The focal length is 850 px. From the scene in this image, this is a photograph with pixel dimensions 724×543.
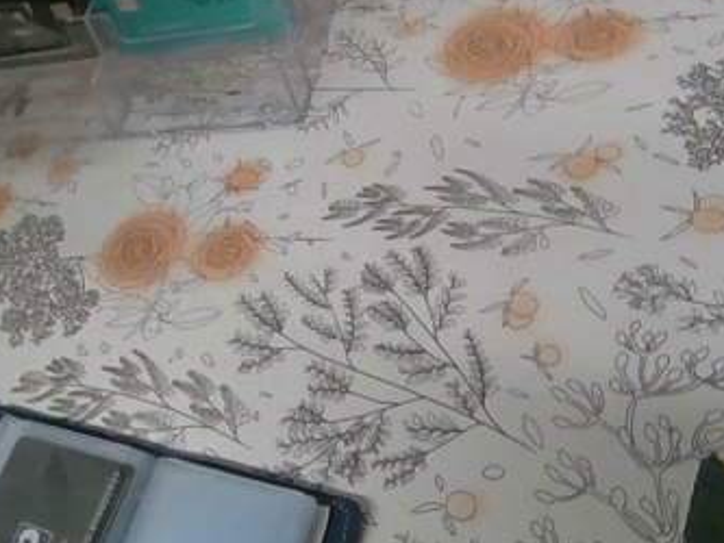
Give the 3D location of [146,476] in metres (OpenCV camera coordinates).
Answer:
(-0.072, 0.068, 0.285)

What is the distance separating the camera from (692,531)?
10.3 cm

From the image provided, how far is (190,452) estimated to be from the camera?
0.297 meters

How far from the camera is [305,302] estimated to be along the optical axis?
1.043ft

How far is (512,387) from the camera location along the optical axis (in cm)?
27.8

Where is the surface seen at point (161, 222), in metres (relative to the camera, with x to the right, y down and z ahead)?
(-0.087, -0.021, 0.361)

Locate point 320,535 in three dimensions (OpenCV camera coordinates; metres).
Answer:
(-0.013, 0.077, 0.260)

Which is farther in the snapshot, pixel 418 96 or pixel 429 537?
pixel 418 96

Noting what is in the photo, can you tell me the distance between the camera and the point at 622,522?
0.814 ft

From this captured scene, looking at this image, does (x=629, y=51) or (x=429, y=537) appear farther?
(x=629, y=51)

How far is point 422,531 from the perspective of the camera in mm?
261

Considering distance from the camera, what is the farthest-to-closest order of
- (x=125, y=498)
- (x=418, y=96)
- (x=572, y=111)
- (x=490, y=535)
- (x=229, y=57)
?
(x=229, y=57), (x=418, y=96), (x=572, y=111), (x=125, y=498), (x=490, y=535)

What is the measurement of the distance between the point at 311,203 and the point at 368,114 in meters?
0.049

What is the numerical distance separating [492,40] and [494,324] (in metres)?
0.137

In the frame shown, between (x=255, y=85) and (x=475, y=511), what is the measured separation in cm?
22.0

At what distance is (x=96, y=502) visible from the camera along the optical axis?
282mm

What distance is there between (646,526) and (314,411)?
0.106 metres

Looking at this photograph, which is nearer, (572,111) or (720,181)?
(720,181)

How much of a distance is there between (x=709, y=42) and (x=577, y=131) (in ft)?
0.205

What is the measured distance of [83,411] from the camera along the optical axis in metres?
0.319

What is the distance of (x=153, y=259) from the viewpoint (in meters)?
0.352

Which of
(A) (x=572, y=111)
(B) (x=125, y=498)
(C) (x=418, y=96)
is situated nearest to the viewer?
(B) (x=125, y=498)
